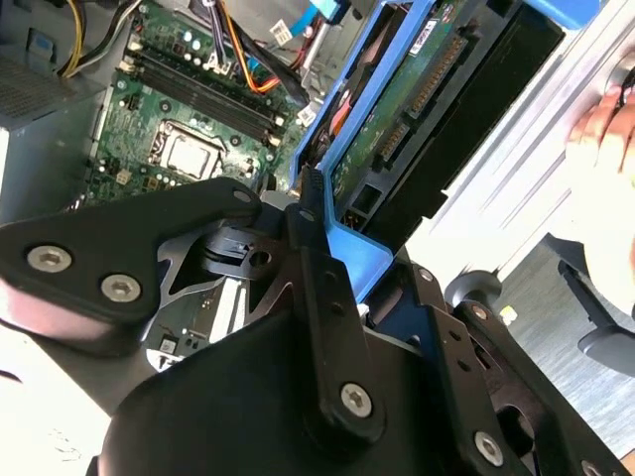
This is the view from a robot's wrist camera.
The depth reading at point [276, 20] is 36.5 centimetres.
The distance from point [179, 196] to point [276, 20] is 33.1 centimetres.
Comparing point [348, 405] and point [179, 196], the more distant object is point [179, 196].
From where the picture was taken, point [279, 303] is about 9.4 centimetres away.
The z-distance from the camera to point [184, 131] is 39.4 centimetres.
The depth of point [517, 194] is 46.8 centimetres.
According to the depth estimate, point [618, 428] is 215.0 centimetres from the camera.
